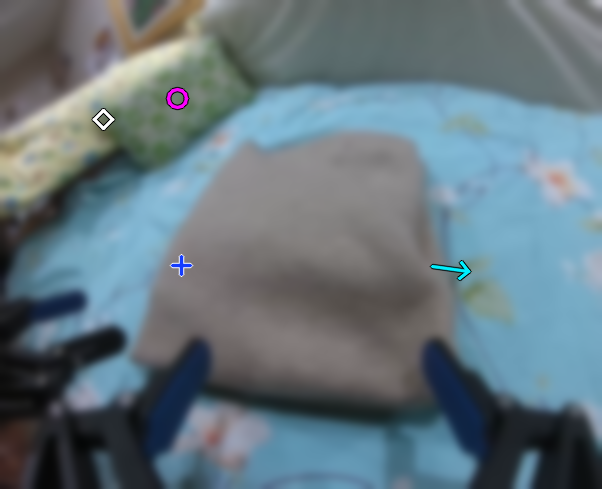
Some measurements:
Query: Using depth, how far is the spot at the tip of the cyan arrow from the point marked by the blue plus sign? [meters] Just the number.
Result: 0.209
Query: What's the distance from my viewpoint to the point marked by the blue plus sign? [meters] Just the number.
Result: 0.190
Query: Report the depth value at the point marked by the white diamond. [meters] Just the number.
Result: 0.423
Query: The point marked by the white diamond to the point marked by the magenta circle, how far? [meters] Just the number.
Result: 0.162
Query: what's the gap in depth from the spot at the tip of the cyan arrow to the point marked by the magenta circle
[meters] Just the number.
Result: 0.313
